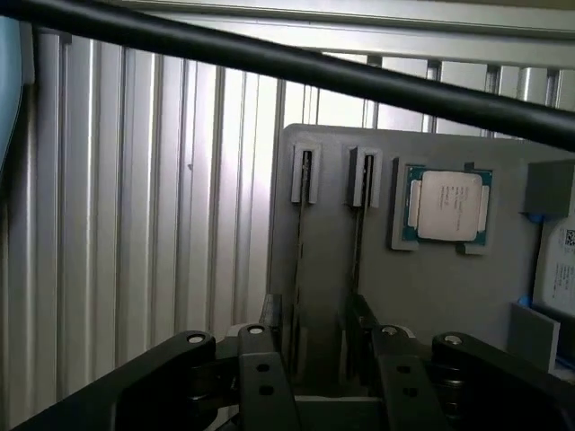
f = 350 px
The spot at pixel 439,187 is 0.021 metres above the table.
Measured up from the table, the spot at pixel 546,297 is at 0.026 metres.
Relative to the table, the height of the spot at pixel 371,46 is 0.000 metres.
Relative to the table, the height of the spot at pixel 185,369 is 0.146 metres.
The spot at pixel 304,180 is 0.031 metres above the table.
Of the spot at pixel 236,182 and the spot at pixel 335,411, the spot at pixel 335,411 is higher.
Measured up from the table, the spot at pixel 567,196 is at 0.043 metres.
